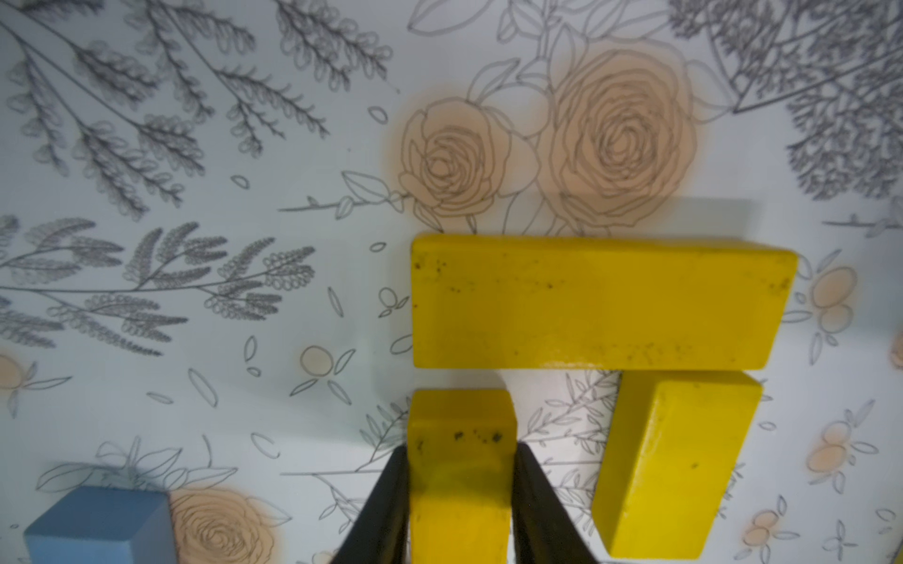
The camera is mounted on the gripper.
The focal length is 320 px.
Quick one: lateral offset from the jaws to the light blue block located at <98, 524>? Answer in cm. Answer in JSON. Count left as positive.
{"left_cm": 11}
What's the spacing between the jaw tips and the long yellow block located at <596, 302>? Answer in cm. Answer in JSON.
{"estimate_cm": 6}
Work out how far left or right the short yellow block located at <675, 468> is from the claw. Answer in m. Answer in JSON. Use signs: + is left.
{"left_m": -0.06}
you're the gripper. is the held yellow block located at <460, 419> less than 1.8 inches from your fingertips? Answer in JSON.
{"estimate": true}
